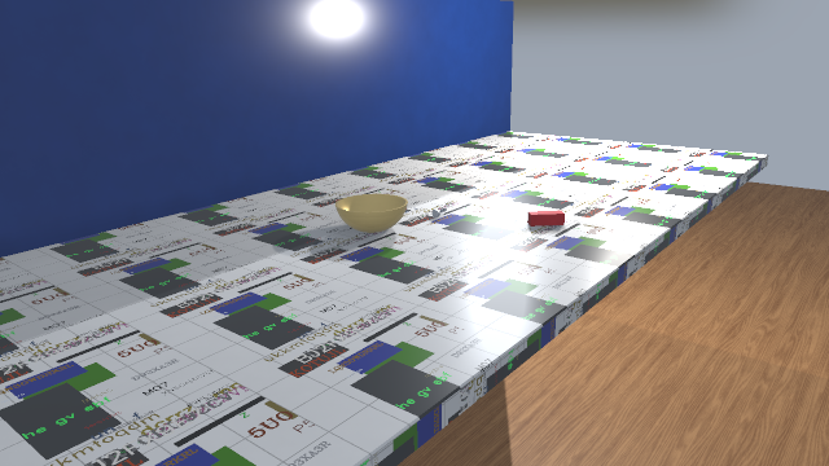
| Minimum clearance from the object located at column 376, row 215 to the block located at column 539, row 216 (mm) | 198 mm |
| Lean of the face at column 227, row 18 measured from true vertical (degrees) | 0° |
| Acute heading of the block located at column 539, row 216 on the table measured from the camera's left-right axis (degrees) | 3° |
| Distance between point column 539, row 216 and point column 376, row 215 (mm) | 265 mm |
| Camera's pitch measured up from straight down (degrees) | 72° |
